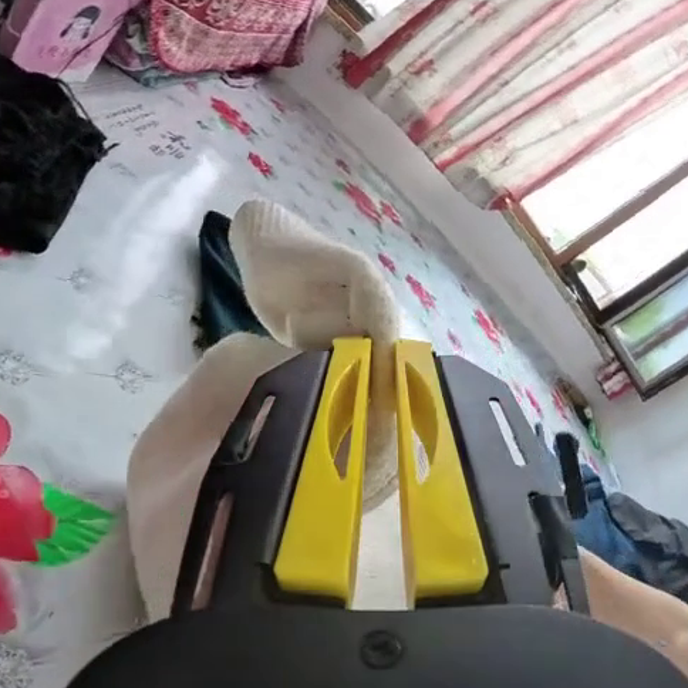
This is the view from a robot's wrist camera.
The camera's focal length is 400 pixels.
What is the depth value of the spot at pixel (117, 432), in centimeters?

33 cm

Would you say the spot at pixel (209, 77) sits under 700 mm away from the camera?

No

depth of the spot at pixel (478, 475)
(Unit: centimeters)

8 cm

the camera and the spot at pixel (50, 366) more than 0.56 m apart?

No

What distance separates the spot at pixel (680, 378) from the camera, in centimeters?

157 cm

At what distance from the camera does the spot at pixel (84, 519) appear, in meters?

0.26 m

